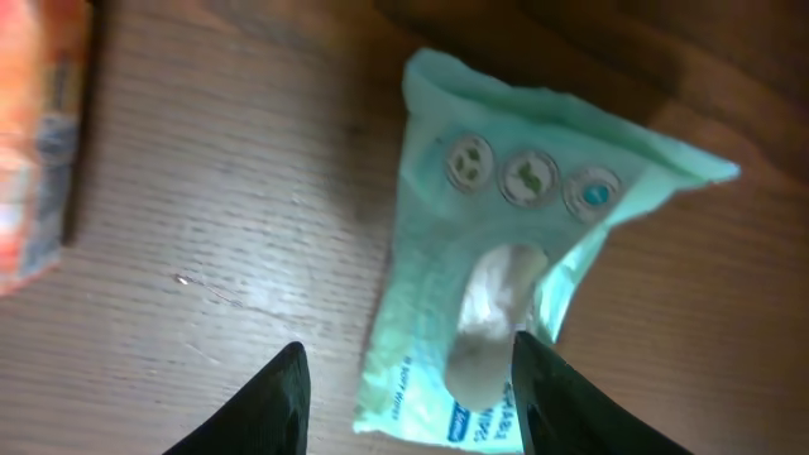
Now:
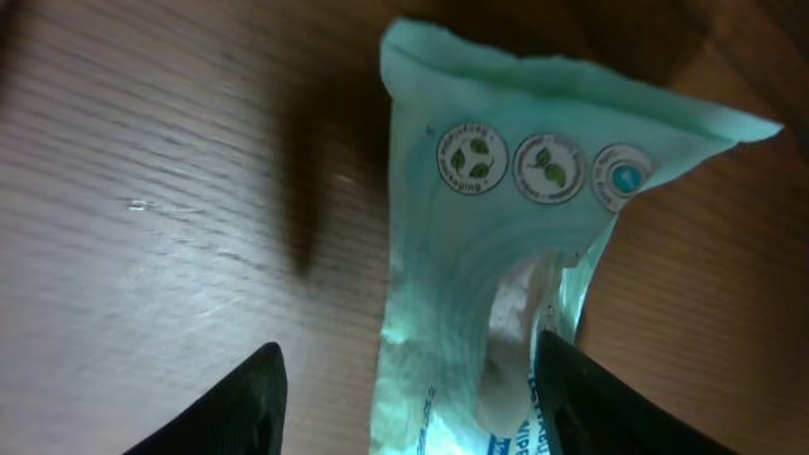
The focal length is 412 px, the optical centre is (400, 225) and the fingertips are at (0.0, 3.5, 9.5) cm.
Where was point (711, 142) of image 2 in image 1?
[679, 175]
